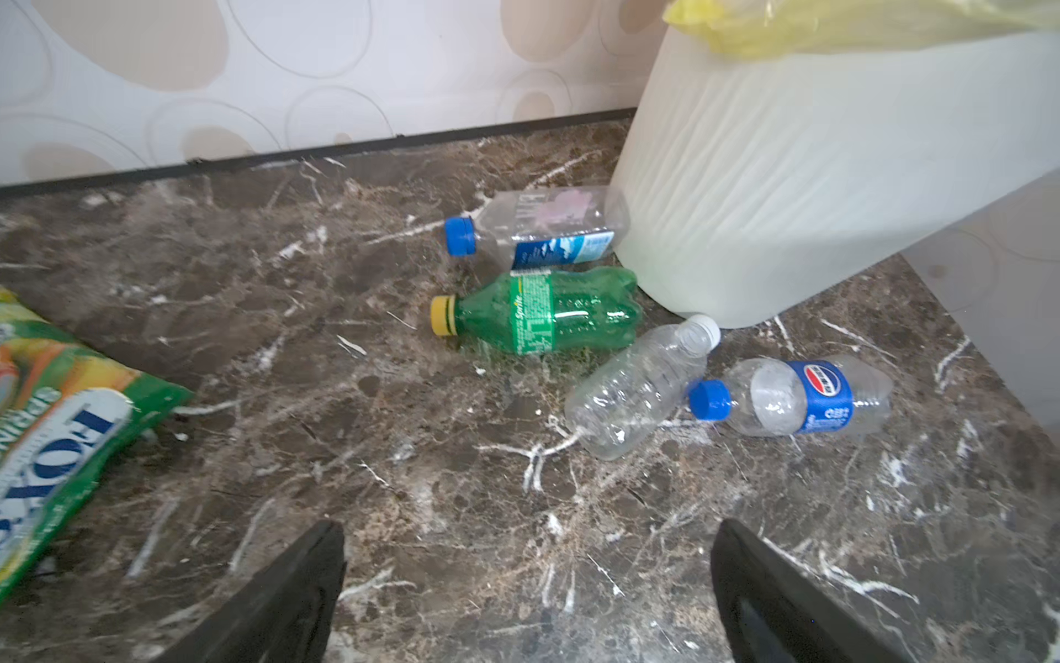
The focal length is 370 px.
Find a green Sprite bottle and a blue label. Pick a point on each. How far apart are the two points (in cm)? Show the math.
Green Sprite bottle: pixel (535, 311), depth ~ 27.2 cm
Blue label: pixel (830, 394), depth ~ 28.7 cm
Offset in the image plane ~ 23.6 cm
Depth offset = 28.7 - 27.2 = 1.5 cm
Straight-line distance = sqrt(offset in the image plane**2 + depth offset**2) = sqrt(23.6**2 + 1.5**2) = 23.6 cm
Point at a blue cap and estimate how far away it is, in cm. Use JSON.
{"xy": [708, 396], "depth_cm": 29.2}
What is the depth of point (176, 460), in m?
0.246
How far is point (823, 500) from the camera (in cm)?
31.5
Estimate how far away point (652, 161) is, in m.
0.290
